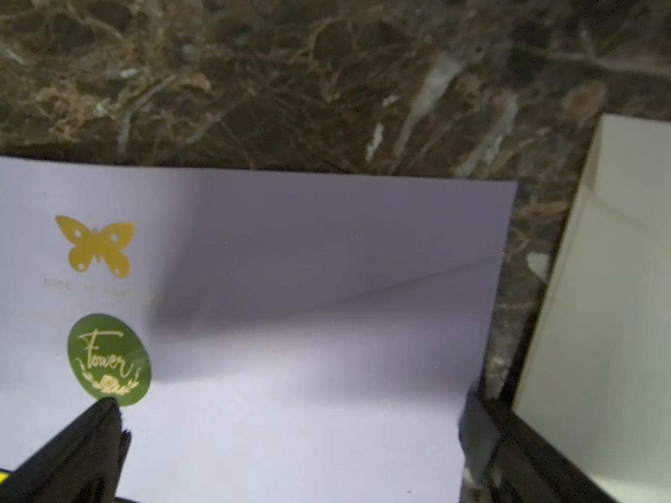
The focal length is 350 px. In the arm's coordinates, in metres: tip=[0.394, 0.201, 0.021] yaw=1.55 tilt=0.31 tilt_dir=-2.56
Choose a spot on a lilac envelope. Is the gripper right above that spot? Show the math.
Lilac envelope: pixel (302, 296)
Where the gripper would land: (299, 388)
Error right in the image ≈ 0.000 m
Error up in the image ≈ 0.028 m
Image right, in the arm's axes = (cos(yaw), sin(yaw)) = (cos(1.55), sin(1.55)) = (0.021, 1.000)
Image up, in the arm's axes = (-sin(yaw), cos(yaw)) = (-1.000, 0.021)
Move = error right × image right + error up × image up = 0.000 × (0.021, 1.000) + 0.028 × (-1.000, 0.021) = (-0.028, 0.001) m
New position = tip + move = (0.394, 0.201) + (-0.028, 0.001) = (0.366, 0.202) m
Length of the move = √((-0.028)² + 0.001²) = 0.028 m
Lined up (within 0.02 m)? 0.028 ≥ 0.02, so no
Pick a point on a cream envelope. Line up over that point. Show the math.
Cream envelope: pixel (656, 388)
Where the gripper would land: (299, 388)
Error right in the image ≈ 0.091 m
Error up in the image ≈ 0.012 m
Image right, in the arm's axes = (cos(yaw), sin(yaw)) = (cos(1.55), sin(1.55)) = (0.021, 1.000)
Image up, in the arm's axes = (-sin(yaw), cos(yaw)) = (-1.000, 0.021)
Move = error right × image right + error up × image up = 0.091 × (0.021, 1.000) + 0.012 × (-1.000, 0.021) = (-0.010, 0.091) m
New position = tip + move = (0.394, 0.201) + (-0.010, 0.091) = (0.384, 0.292) m
Length of the move = √((-0.010)² + 0.091²) = 0.092 m
Lined up before the move (within 0.02 m)? 0.092 ≥ 0.02, so no
